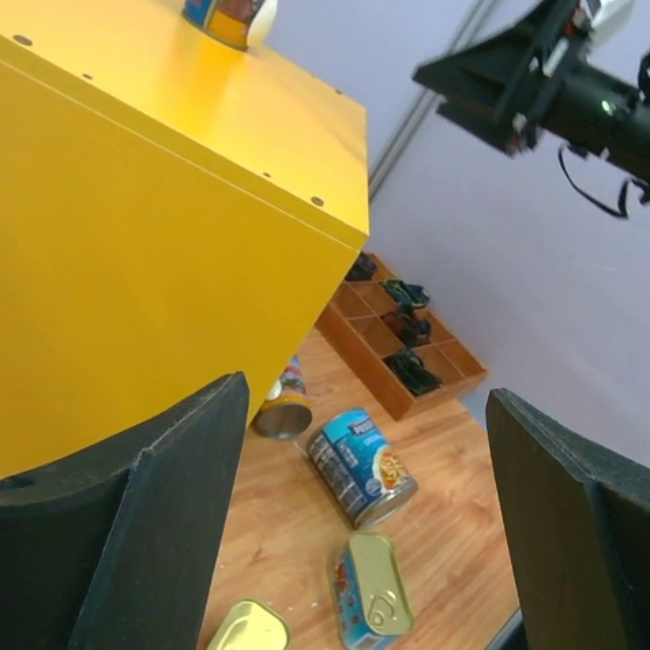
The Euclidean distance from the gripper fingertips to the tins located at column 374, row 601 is 0.411m.
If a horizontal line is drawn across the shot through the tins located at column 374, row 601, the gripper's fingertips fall above it.
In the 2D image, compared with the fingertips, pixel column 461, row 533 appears lower.
